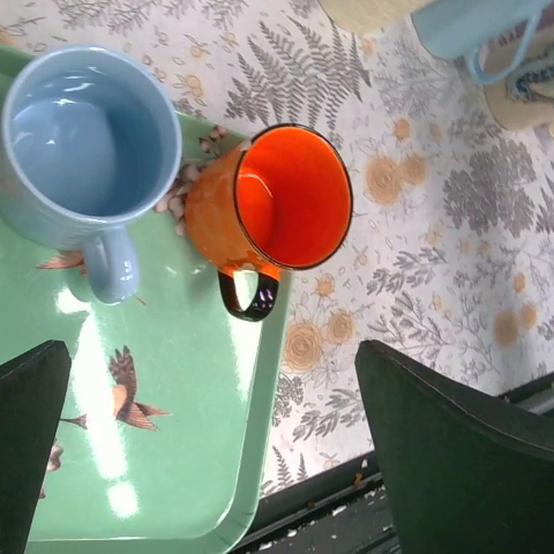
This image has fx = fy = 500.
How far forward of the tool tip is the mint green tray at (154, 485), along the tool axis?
Around 3.2 centimeters.
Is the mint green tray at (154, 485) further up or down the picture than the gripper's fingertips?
Down.
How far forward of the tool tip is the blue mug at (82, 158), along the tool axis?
Around 18.8 centimeters.
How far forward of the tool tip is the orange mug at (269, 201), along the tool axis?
Around 21.4 centimeters.
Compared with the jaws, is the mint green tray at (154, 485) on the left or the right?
Left.
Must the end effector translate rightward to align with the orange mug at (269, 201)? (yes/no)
Yes.
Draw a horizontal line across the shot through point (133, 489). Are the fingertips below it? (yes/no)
No.
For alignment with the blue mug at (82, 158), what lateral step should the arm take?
9.0 centimeters to the left.
